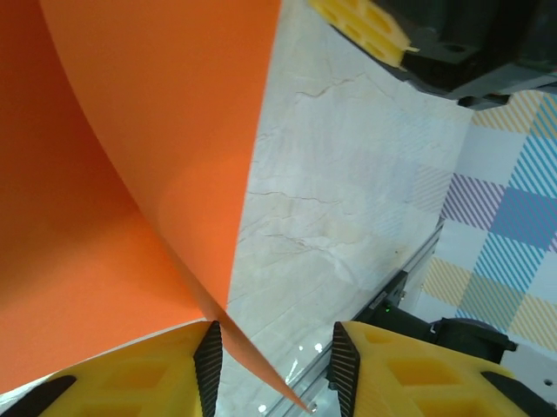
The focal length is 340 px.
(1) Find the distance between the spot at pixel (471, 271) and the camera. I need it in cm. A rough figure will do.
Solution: It's roughly 64 cm from the lens.
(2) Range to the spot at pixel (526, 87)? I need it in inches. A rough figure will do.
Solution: 3 in from the camera.
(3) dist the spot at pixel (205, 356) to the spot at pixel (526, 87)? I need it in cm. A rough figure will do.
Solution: I'd say 10 cm.
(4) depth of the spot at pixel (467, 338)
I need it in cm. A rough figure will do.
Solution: Its depth is about 35 cm.
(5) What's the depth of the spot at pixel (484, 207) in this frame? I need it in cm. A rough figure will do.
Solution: 59 cm.
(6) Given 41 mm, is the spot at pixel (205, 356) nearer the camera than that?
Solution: no
